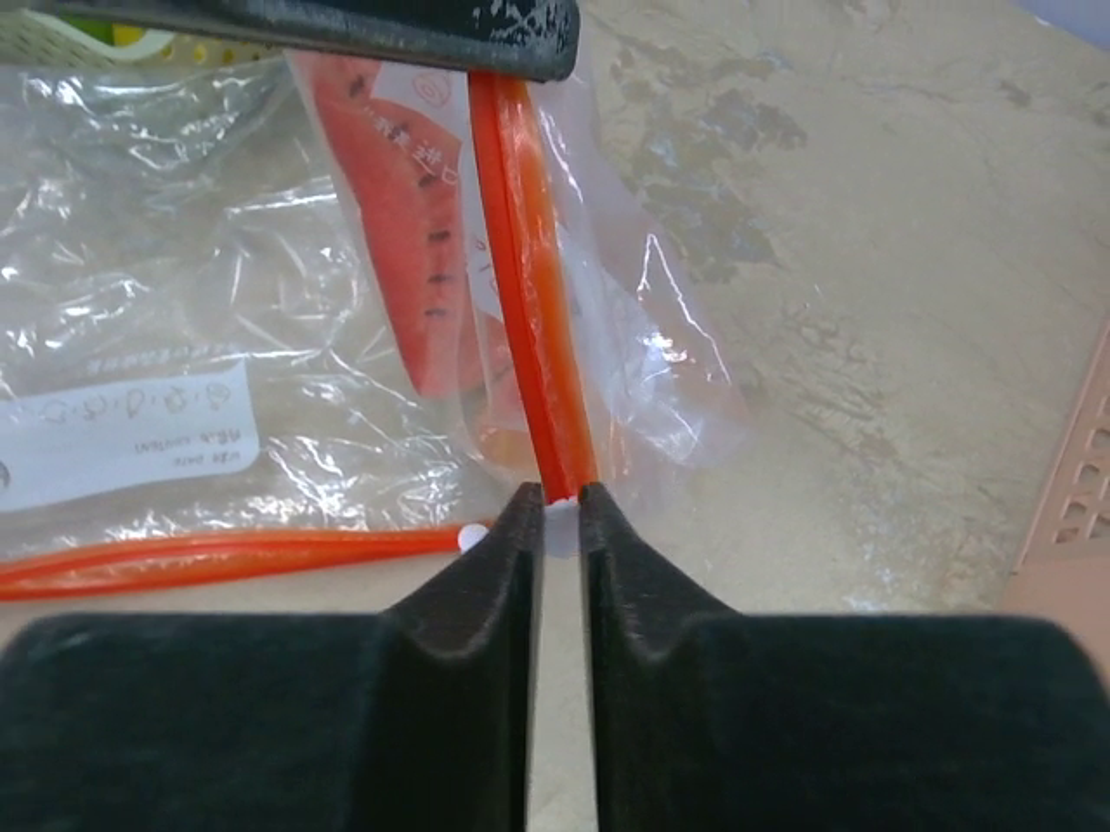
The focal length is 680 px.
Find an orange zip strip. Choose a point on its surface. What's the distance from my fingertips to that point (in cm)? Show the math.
Where the fingertips would meet: at (561, 497), depth ≈ 15.0 cm
Orange zip strip: at (503, 117), depth ≈ 12.0 cm
Ahead = object depth - fingertip depth = 12.0 - 15.0 = -3.0 cm
Right of the fingertips ≈ -1.0 cm
Down from the fingertips ≈ -7.0 cm
Total distance = sqrt(ahead^2 + right^2 + down^2) = sqrt((-3.0)^2 + (-1.0)^2 + (-7.0)^2) = 7.7 cm
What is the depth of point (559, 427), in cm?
13.7
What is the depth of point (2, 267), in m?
0.354
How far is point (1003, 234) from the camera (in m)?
0.402
